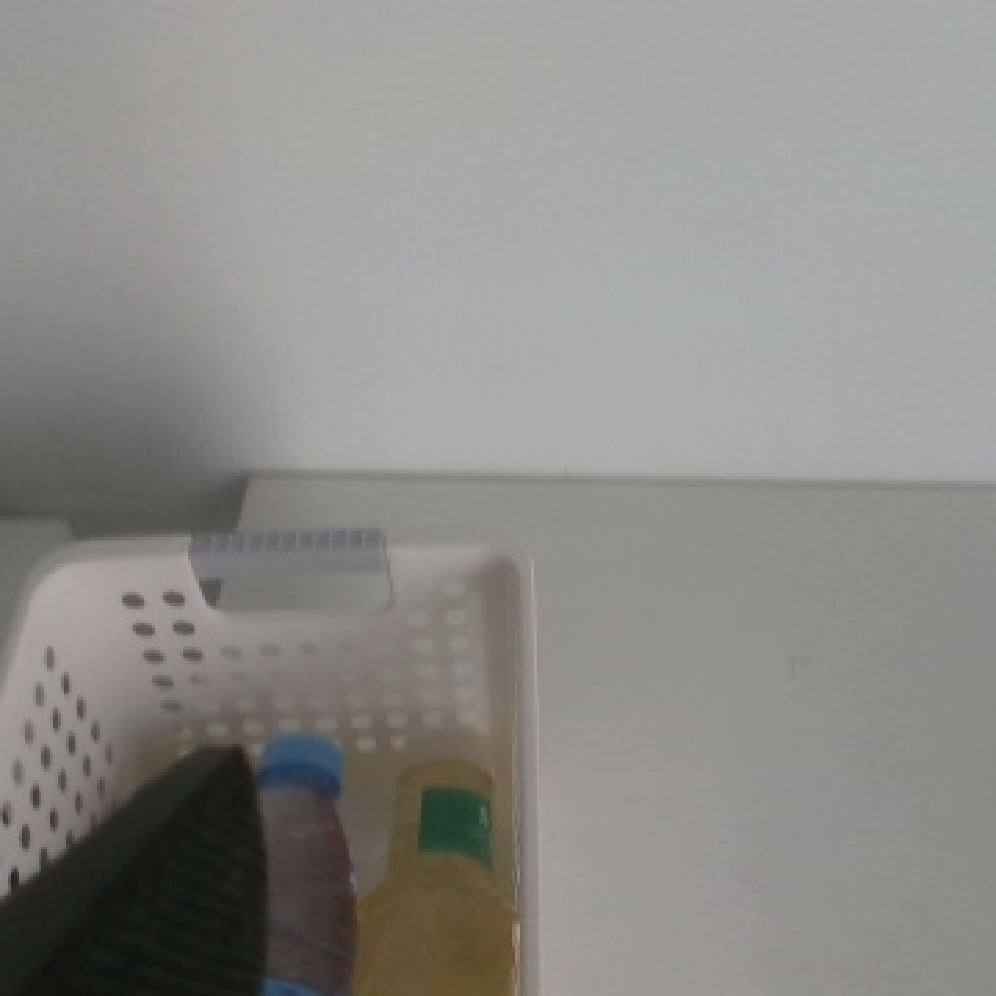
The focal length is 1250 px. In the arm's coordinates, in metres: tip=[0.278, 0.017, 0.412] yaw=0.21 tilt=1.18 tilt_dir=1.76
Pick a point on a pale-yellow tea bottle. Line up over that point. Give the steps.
Pale-yellow tea bottle: at (441, 883)
Where the gripper would land: below the image
Offset right in the image ≈ -0.062 m
Offset up in the image ≈ 0.173 m
Image right, in the arm's axes = (cos(yaw), sin(yaw)) = (cos(0.21), sin(0.21)) = (0.978, 0.208)
Image up, in the arm's axes = (-sin(yaw), cos(yaw)) = (-0.208, 0.978)
Move = offset right * image right + offset up * image up = -0.062 * (0.978, 0.208) + 0.173 * (-0.208, 0.978) = (-0.097, 0.156) m
Target = tip + move = (0.278, 0.017) + (-0.097, 0.156) = (0.181, 0.173) m
Distance to move = sqrt((-0.097)^2 + 0.156^2) = 0.184 m
Lined up before the move (within 0.02 m)? 0.184 >= 0.02, so no
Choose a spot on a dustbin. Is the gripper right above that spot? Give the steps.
Dustbin: at (142, 651)
Where the gripper would land: below the image
Offset right in the image ≈ -0.186 m
Offset up in the image ≈ 0.261 m
Image right, in the arm's axes = (cos(yaw), sin(yaw)) = (cos(0.21), sin(0.21)) = (0.978, 0.208)
Image up, in the arm's axes = (-sin(yaw), cos(yaw)) = (-0.208, 0.978)
Move = offset right * image right + offset up * image up = -0.186 * (0.978, 0.208) + 0.261 * (-0.208, 0.978) = (-0.236, 0.217) m
Target = tip + move = (0.278, 0.017) + (-0.236, 0.217) = (0.042, 0.234) m
Distance to move = sqrt((-0.236)^2 + 0.217^2) = 0.321 m
Lined up (within 0.02 m)? 0.321 >= 0.02, so no
